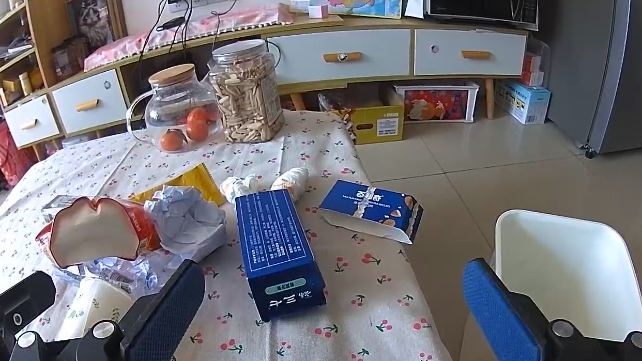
Width across the dark blue box at column 282, row 272, please.

5.7cm

distance from the dark blue box at column 282, row 272 to the white bin at column 572, row 265?

45.4cm

